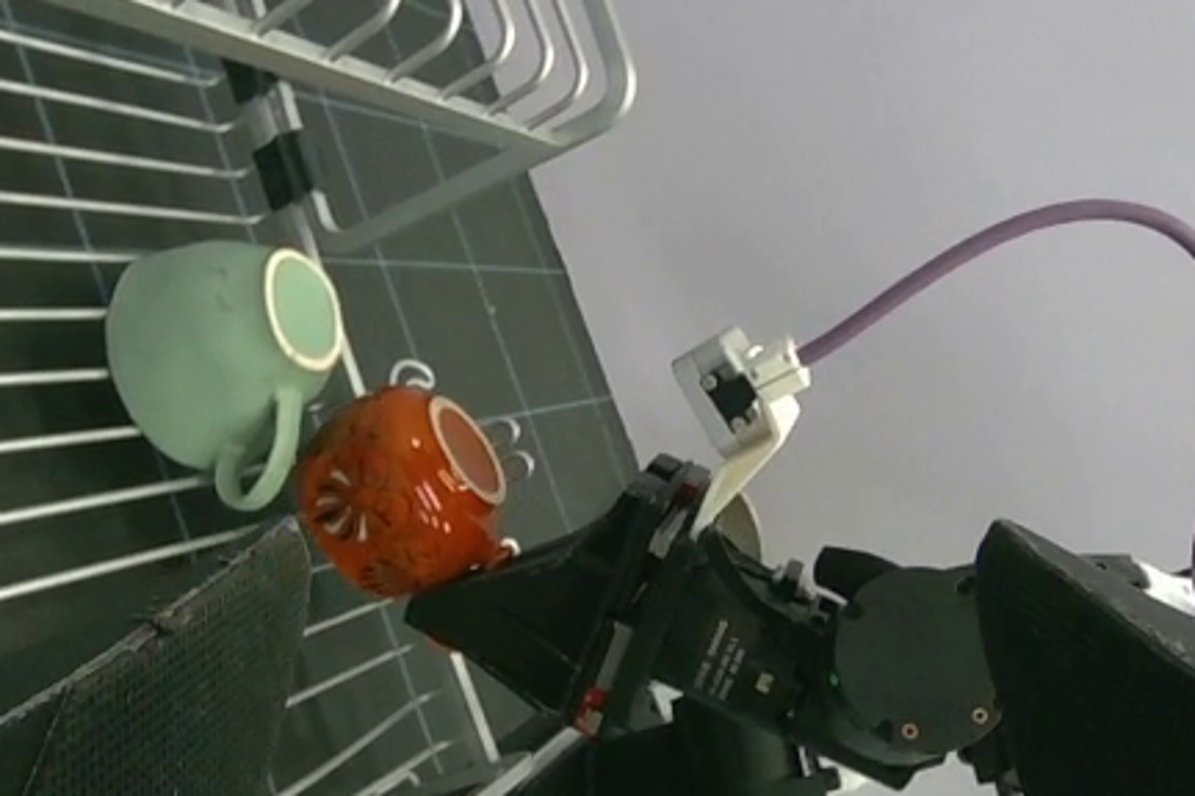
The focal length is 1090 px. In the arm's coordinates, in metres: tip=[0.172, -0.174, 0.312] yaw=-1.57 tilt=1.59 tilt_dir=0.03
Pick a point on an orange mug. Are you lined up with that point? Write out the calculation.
Orange mug: at (399, 479)
Going straight down, the gripper lands: left of the picture
Gap right in the picture ~ 0.118 m
Gap up in the picture ~ 0.164 m
Picture right, in the arm's axes = (cos(yaw), sin(yaw)) = (cos(-1.57), sin(-1.57)) = (0.001, -1.000)
Picture up, in the arm's axes = (-sin(yaw), cos(yaw)) = (1.000, 0.001)
Move = gap right * picture right + gap up * picture up = 0.118 * (0.001, -1.000) + 0.164 * (1.000, 0.001) = (0.164, -0.118) m
Goal = tip + move = (0.172, -0.174) + (0.164, -0.118) = (0.336, -0.292) m
Distance to move = sqrt(0.164**2 + (-0.118)**2) = 0.202 m
Lined up (within 0.02 m)? 0.202 >= 0.02, so no
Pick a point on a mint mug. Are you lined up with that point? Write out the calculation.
Mint mug: at (222, 327)
Going straight down, the gripper lands: left of the picture
Gap right in the picture ~ 0.050 m
Gap up in the picture ~ 0.206 m
Picture right, in the arm's axes = (cos(yaw), sin(yaw)) = (cos(-1.57), sin(-1.57)) = (0.001, -1.000)
Picture up, in the arm's axes = (-sin(yaw), cos(yaw)) = (1.000, 0.001)
Move = gap right * picture right + gap up * picture up = 0.050 * (0.001, -1.000) + 0.206 * (1.000, 0.001) = (0.206, -0.050) m
Goal = tip + move = (0.172, -0.174) + (0.206, -0.050) = (0.378, -0.224) m
Distance to move = sqrt(0.206**2 + (-0.050)**2) = 0.212 m
Lined up (within 0.02 m)? 0.212 >= 0.02, so no
